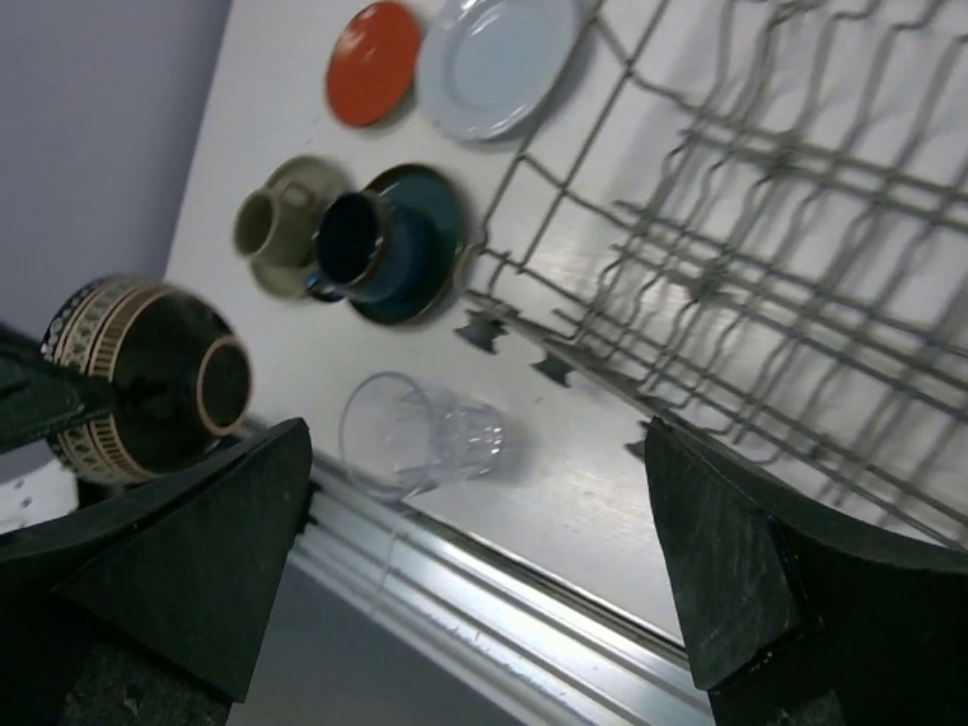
required lateral move for the rack @ x=723, y=226: right
fingertip plane to the cup @ x=371, y=242 (inches): 11.8
the cup @ x=371, y=242 offset from gripper (L/R) (inches; use signs: + is right): -3.9
